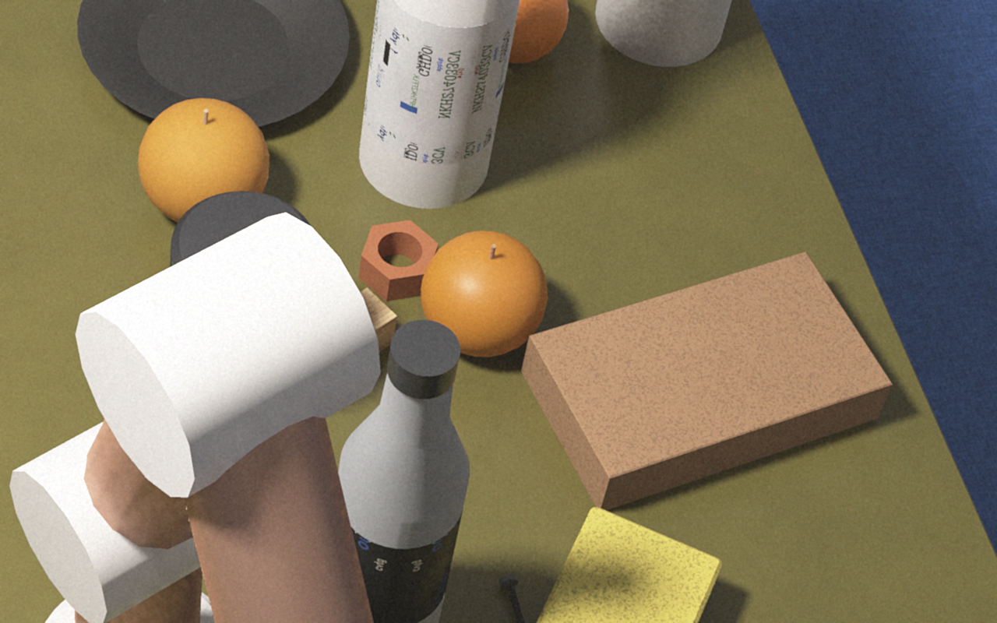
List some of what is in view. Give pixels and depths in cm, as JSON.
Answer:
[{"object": "bottle", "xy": [408, 478], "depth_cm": 104.7}, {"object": "bolt", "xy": [509, 585], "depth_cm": 120.1}]

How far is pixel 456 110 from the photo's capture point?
1.29 meters

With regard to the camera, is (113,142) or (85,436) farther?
(113,142)

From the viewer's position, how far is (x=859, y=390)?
49.92 inches

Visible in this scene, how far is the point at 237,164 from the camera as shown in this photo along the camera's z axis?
50.38 inches

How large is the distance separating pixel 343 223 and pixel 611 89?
19.8 centimetres

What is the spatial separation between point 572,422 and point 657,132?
244 mm

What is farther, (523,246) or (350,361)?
(523,246)

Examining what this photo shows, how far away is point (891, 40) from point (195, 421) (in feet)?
5.95

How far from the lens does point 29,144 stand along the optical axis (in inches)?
52.88

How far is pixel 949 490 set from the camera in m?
1.28

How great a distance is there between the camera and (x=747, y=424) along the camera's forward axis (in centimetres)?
124.5

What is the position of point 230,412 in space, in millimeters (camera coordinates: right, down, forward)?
(-92, 35, 808)

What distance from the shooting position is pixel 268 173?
130.9 centimetres

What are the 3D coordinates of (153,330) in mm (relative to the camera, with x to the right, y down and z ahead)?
(-118, 7, 803)

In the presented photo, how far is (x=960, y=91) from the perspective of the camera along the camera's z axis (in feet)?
8.12

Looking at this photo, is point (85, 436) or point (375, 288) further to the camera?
point (375, 288)

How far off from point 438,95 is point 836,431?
28.5 centimetres
